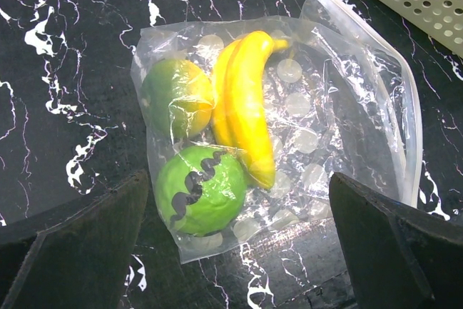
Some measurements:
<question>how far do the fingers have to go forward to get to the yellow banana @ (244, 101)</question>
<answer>11.9cm.</answer>
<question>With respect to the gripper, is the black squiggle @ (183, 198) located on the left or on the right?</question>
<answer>Left.</answer>
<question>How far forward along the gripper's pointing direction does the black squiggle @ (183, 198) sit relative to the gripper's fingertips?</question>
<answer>3.9cm.</answer>
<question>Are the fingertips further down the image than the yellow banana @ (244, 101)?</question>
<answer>Yes.</answer>
